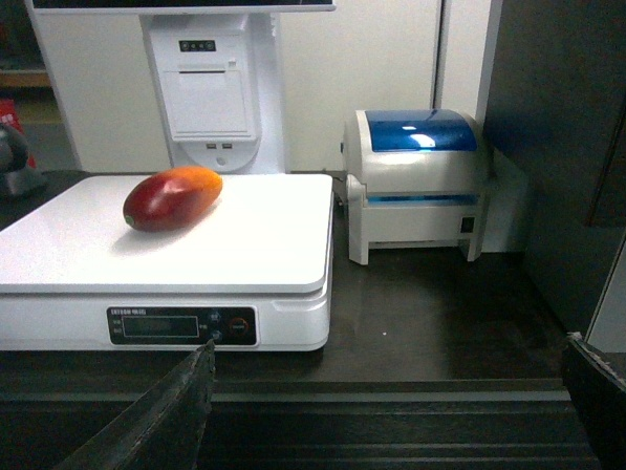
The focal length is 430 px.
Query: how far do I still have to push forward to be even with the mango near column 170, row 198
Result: 12.3 inches.
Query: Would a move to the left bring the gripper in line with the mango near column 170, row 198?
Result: Yes.
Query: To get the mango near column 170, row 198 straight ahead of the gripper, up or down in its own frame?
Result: Down.
